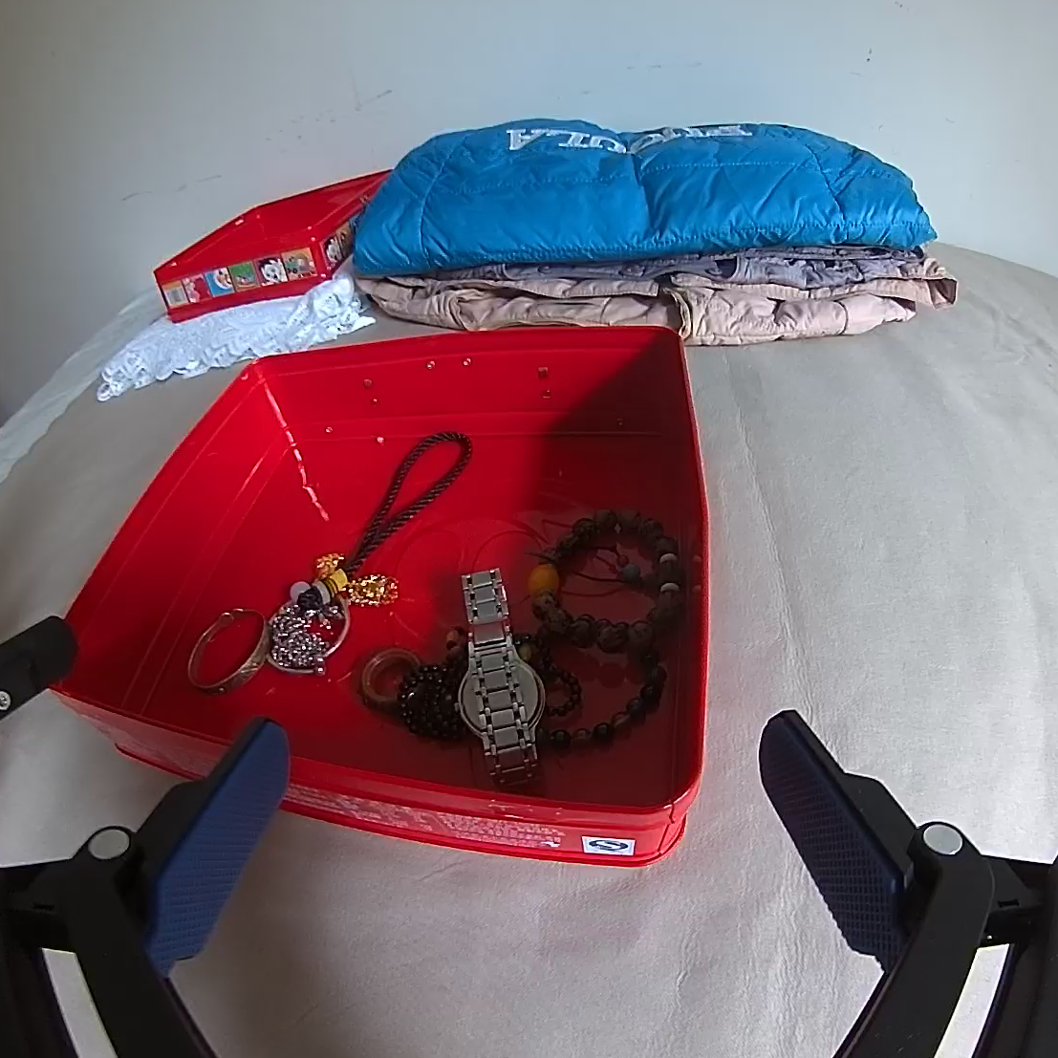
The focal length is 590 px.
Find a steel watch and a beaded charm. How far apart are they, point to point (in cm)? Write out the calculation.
Steel watch: at (501, 683), depth ≈ 20.4 cm
Beaded charm: at (305, 645), depth ≈ 24.6 cm
Difference across the image ≈ 8.9 cm
Depth difference = 24.6 − 20.4 = 4.2 cm
Distance = √(difference across the image² + depth difference²) = √(8.9² + 4.2²) = 9.8 cm
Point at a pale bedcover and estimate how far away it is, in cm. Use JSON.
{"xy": [955, 569], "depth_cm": 22.8}
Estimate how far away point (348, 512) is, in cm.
31.1
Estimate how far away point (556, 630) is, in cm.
23.5
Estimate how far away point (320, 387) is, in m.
0.327
